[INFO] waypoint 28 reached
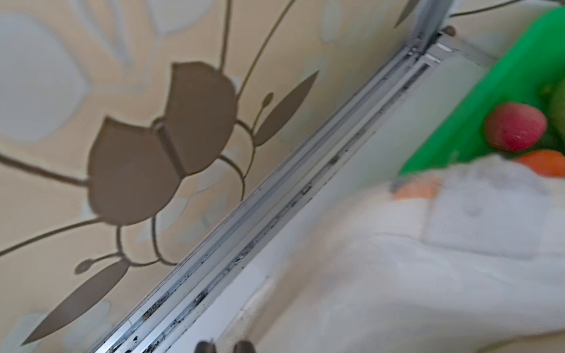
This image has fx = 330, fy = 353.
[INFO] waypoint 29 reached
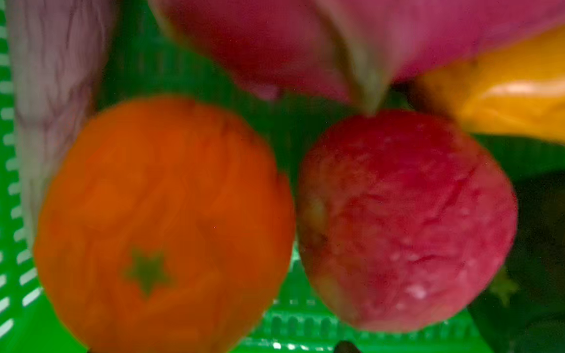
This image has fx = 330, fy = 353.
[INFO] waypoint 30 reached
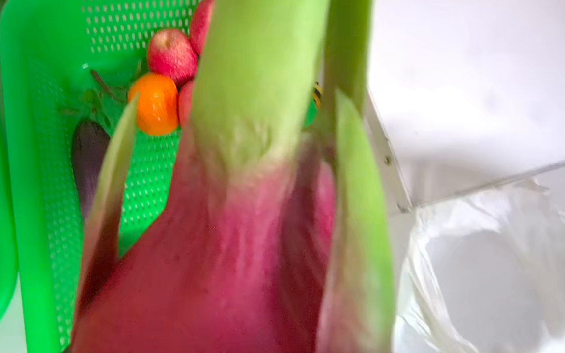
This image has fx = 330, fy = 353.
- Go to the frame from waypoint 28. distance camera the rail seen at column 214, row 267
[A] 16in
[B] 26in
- A
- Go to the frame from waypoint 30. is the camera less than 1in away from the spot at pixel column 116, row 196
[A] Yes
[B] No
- B
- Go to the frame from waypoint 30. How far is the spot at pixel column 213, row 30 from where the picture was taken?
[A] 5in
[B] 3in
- B
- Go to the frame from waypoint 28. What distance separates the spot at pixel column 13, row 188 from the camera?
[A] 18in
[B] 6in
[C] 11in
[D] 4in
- B
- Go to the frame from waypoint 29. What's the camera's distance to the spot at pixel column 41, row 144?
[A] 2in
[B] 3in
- B
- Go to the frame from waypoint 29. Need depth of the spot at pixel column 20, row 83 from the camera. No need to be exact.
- 3in
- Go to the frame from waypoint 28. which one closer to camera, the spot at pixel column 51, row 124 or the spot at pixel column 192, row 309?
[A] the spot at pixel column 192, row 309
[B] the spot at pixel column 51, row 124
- B
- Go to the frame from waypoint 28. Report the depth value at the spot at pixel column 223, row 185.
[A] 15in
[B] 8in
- A
